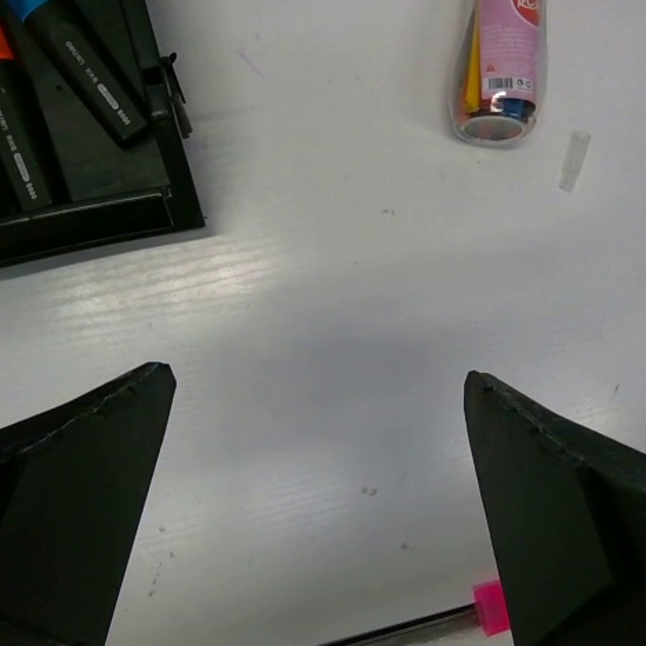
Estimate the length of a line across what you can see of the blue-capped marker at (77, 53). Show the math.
True span ≈ 2.5 cm
Edge pixels: (57, 68), (99, 38)
Apparent span = √((99 − 57)² + (68 − 38)²) = 52 px
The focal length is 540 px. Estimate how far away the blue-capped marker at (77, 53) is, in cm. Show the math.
Depth = focal length × true span ÷ apparent span = 540 × 2.5 ÷ 52 = 26.0 cm
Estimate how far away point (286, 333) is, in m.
0.303
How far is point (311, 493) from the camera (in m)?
0.308
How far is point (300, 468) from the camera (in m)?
0.307
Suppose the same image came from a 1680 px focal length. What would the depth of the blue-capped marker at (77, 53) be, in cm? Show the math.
Depth = focal length × true span ÷ apparent span = 1680 × 2.5 ÷ 52 = 80.8 cm
